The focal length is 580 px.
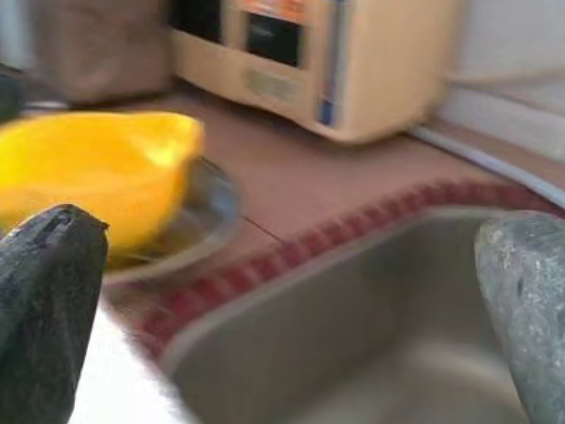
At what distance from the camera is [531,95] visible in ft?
1.571

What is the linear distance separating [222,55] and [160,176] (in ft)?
0.751

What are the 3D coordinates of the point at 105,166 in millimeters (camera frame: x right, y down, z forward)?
(-109, -28, 347)

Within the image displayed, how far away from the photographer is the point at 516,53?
0.478 m

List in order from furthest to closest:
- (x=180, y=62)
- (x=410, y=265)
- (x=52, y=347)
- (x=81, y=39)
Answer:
(x=180, y=62) > (x=81, y=39) > (x=410, y=265) > (x=52, y=347)

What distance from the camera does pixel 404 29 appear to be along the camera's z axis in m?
0.417

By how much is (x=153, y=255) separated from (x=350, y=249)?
0.135 m

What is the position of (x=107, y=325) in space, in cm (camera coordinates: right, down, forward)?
(-6.5, 4.2, 21.0)

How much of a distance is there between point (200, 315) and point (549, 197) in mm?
266

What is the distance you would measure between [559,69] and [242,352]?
1.081ft

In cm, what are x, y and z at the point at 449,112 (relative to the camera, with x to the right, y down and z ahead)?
(15.2, -9.1, 53.5)

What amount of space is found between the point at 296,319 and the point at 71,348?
0.283 m

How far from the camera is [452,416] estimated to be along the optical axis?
17.05 inches

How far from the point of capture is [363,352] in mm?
428

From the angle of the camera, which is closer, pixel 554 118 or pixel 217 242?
pixel 217 242

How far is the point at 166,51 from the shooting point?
523mm

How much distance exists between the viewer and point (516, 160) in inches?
18.65

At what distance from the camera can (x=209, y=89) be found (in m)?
0.511

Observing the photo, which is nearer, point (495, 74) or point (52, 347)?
point (52, 347)

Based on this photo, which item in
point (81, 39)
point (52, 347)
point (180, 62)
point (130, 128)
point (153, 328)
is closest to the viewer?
point (52, 347)

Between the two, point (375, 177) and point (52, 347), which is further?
point (375, 177)

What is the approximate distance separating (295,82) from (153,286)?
221 millimetres

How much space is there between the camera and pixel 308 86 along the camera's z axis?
0.427 meters
